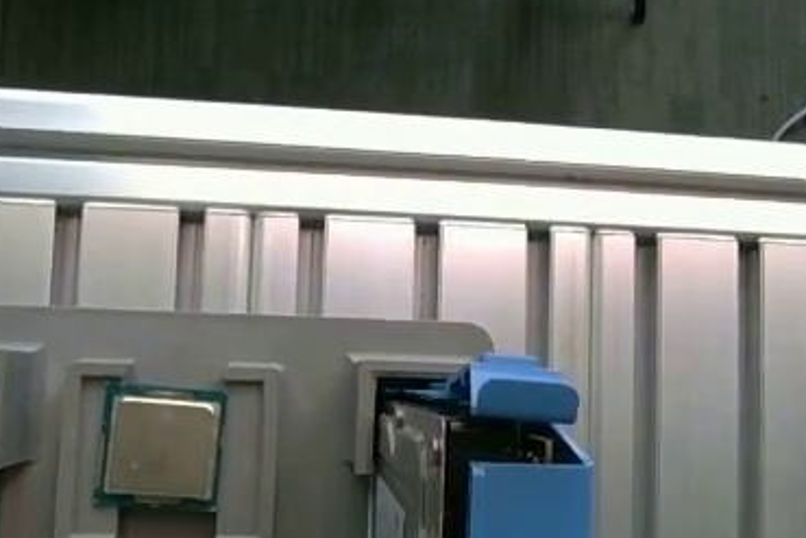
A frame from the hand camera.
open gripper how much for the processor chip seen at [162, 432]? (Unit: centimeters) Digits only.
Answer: 3.5
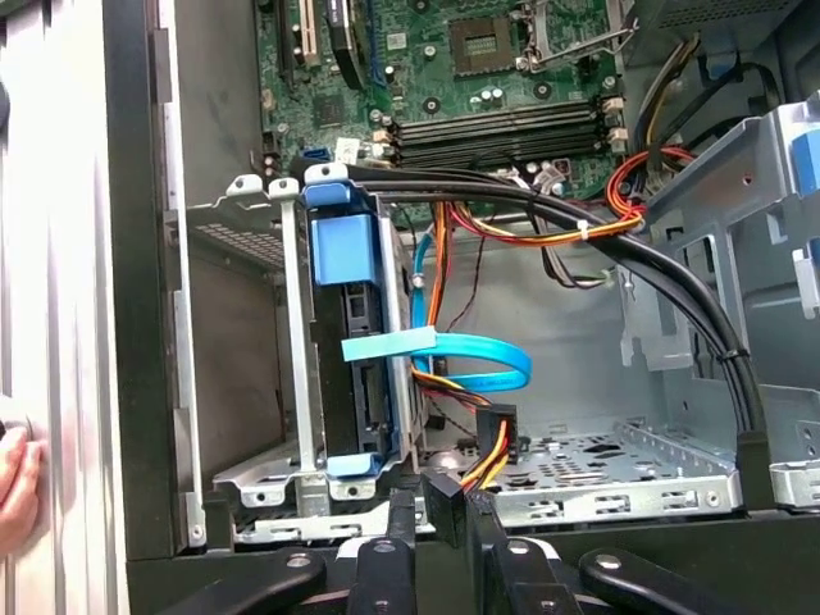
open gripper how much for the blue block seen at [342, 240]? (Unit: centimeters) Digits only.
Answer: 2.4
